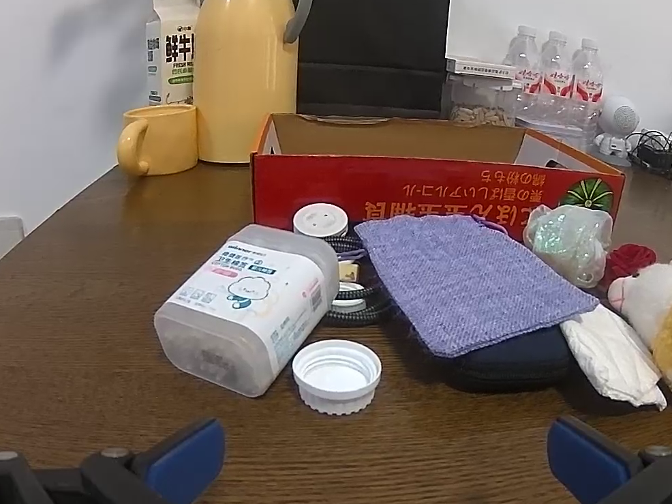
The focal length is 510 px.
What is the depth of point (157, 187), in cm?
52.4
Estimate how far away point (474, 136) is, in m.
0.617
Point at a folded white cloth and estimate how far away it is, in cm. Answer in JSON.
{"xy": [613, 352], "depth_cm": 24.6}
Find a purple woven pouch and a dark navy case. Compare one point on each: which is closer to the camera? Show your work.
Purple woven pouch: at (472, 284), depth ≈ 28.0 cm
Dark navy case: at (510, 366), depth ≈ 24.5 cm
Comparison: 24.5 < 28.0
Closer: dark navy case
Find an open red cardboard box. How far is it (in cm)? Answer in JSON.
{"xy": [438, 195], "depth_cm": 40.5}
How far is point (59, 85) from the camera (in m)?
0.750
